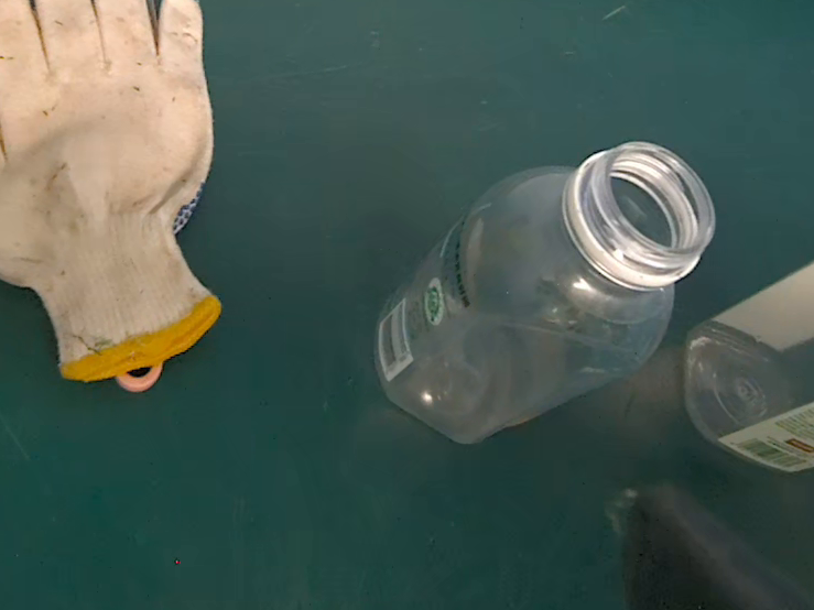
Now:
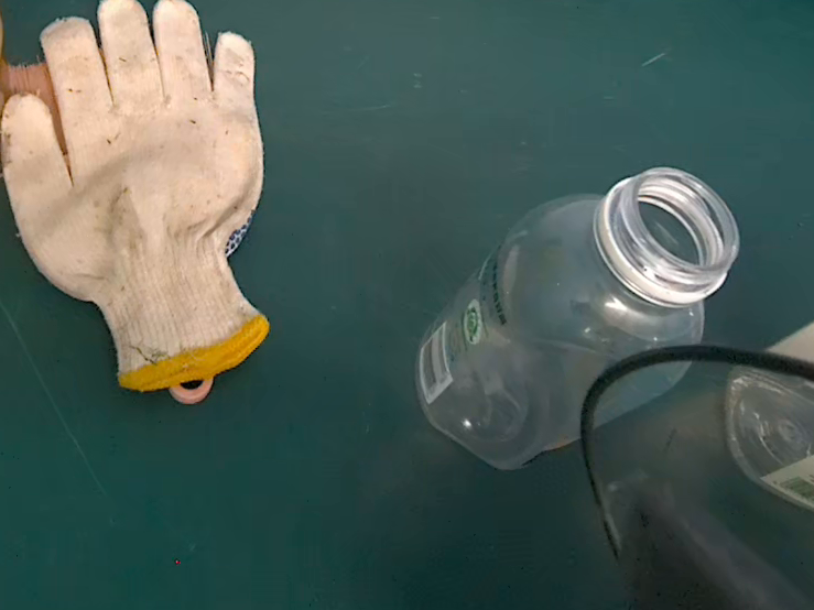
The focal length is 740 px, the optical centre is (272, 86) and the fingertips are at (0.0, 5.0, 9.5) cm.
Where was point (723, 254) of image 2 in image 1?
[697, 236]
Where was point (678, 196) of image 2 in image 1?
[652, 171]
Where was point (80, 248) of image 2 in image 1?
[16, 230]
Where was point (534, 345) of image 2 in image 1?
[499, 327]
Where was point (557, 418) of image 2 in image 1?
[520, 394]
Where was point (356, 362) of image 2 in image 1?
[312, 340]
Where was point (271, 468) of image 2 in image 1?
[225, 455]
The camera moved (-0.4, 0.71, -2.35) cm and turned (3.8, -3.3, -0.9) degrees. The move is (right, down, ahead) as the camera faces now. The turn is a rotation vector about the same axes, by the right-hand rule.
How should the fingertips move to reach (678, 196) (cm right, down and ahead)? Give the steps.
Same point in image 1: (652, 171)
Lens distortion: small, but non-square pixels can throw off triangulation
Depth: about 23.5 cm
Right of the camera: about 12.9 cm
Down from the camera: about 3.2 cm
Offset = (right, down, depth) - fingertips = (12.9, 3.2, 23.5) - (0.0, 5.0, 9.5) = (12.9, -1.8, 14.0) cm
Would closing now pinch that exact spot? no
